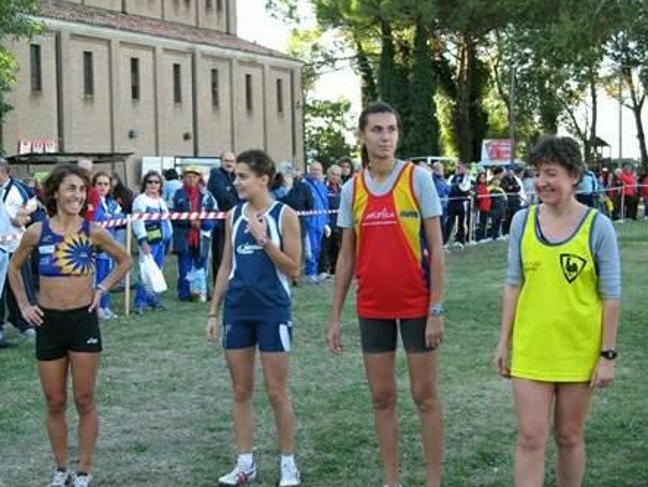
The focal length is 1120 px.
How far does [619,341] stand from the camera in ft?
37.9

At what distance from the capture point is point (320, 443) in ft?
24.4

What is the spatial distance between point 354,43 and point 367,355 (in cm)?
6292

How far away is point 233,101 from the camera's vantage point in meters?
56.6

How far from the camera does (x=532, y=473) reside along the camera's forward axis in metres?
5.13

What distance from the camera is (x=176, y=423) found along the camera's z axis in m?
8.16

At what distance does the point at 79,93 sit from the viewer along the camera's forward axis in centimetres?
4641

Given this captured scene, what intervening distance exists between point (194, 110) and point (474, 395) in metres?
45.9

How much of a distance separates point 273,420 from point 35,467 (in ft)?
6.23

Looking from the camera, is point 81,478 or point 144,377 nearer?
point 81,478

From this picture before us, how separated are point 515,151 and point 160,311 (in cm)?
5266

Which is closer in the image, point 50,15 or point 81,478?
point 81,478

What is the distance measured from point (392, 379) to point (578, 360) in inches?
45.3

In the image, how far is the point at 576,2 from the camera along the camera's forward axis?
51.5 meters

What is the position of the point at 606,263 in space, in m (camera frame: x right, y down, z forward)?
(1.25, 0.09, 5.03)

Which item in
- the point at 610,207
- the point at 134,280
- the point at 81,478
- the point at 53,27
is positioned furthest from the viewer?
the point at 53,27

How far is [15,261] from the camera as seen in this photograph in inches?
255

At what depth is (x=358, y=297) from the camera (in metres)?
5.87

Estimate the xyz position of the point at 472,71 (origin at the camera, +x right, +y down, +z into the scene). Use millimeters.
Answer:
(8825, -10228, 67043)

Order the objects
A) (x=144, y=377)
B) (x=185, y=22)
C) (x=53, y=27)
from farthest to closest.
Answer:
1. (x=185, y=22)
2. (x=53, y=27)
3. (x=144, y=377)

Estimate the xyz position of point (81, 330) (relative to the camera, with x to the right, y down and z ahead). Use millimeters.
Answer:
(-1372, 493, 6287)

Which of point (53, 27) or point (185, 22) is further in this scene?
point (185, 22)

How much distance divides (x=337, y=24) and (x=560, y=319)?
61.5 meters
